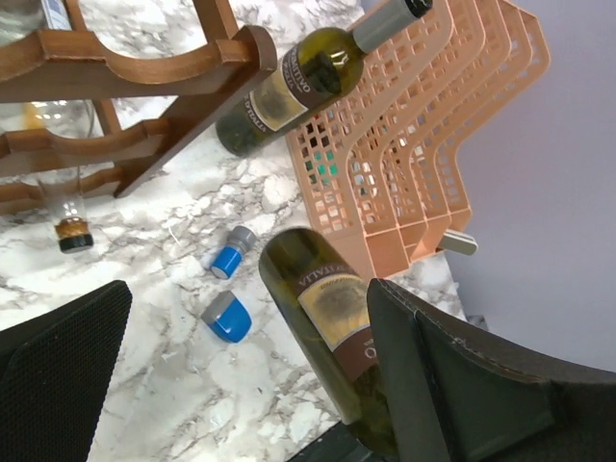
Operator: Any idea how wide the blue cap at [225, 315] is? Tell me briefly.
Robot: Around 5.4 cm across.
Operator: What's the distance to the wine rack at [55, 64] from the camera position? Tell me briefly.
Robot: Estimated at 18.1 cm.
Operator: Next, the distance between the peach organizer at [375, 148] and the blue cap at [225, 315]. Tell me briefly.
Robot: Somewhere around 33.2 cm.
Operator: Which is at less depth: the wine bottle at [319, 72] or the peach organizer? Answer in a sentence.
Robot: The wine bottle is closer to the camera.
